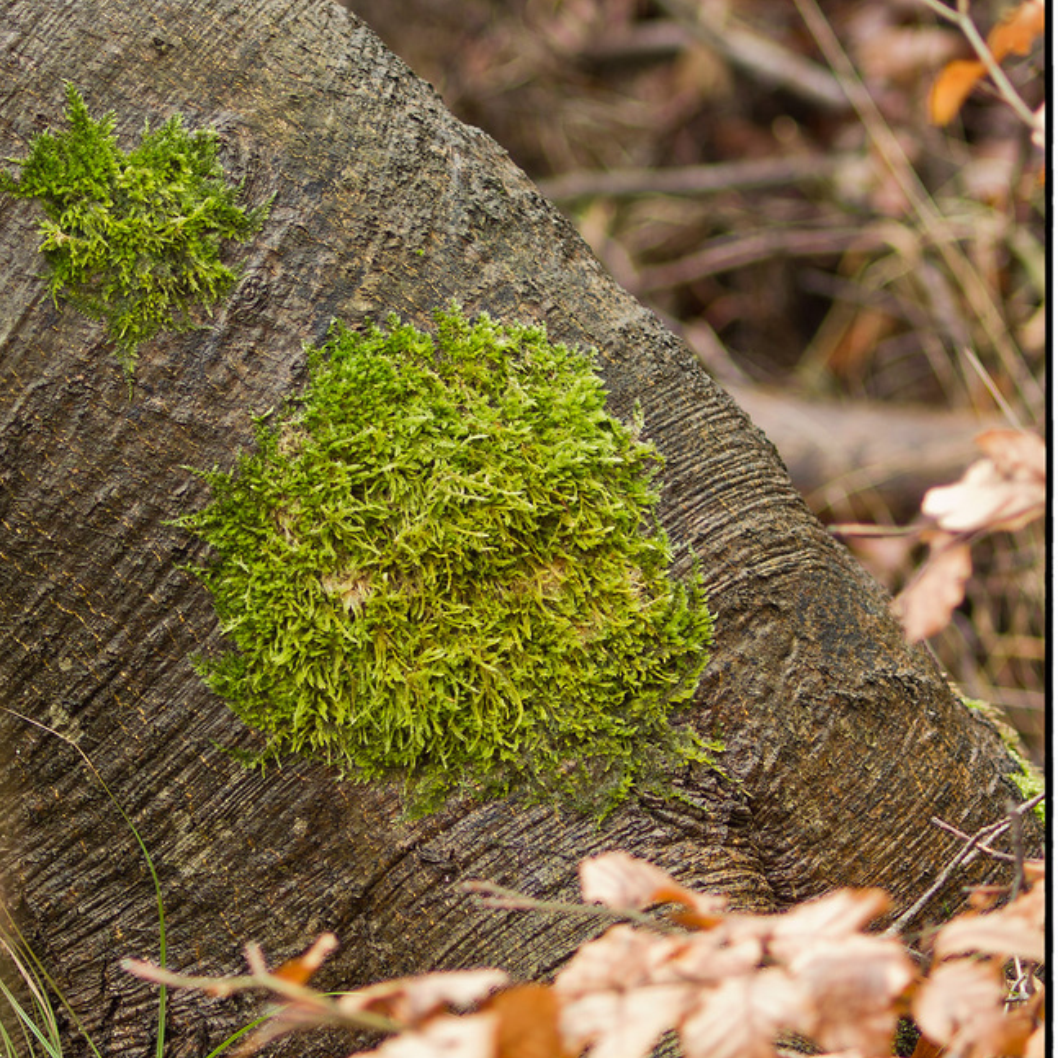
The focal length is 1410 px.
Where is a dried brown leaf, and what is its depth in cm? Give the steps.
Position in the image: (425, 993)
Opposite edges: (339, 1006), (507, 981)
Size in pixels = √((507 − 339)² + (1006 − 981)²) = 170 px
True size ≈ 4.1 cm
Depth = focal length × true size ÷ size in pixels = 1410 × 4.1 ÷ 170 = 34.0 cm
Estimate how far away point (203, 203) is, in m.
0.48
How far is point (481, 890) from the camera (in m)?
0.49
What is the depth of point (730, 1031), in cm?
33.7
